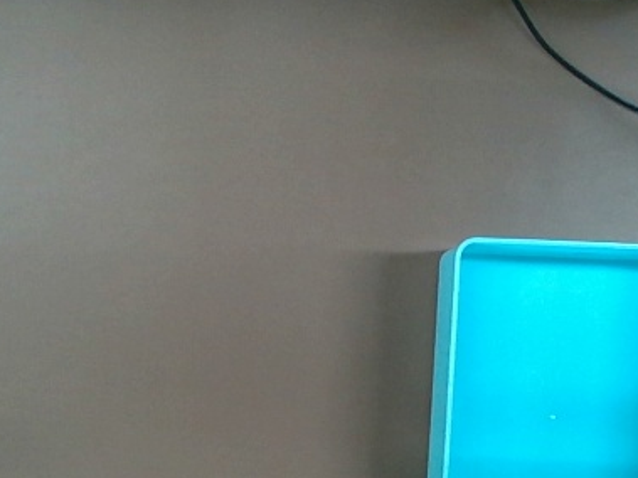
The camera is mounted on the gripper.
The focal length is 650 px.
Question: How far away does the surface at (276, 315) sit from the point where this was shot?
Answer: about 57.6 cm

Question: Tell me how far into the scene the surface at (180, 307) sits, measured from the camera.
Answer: about 57.3 cm

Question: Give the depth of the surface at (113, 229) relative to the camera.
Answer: about 57.3 cm

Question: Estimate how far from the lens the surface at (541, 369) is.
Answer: about 58.3 cm

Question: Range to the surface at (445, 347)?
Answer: about 52.0 cm

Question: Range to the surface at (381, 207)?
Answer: about 58.1 cm

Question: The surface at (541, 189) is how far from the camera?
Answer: about 58.6 cm

